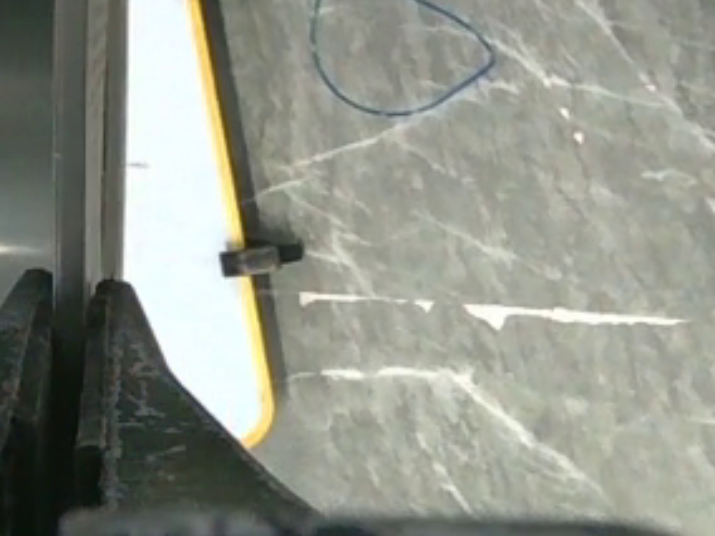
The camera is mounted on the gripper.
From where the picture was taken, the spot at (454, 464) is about fifty-two centimetres away.
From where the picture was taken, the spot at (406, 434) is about fifty-four centimetres away.
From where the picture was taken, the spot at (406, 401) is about fifty-four centimetres away.
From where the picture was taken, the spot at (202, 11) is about fifty-five centimetres away.
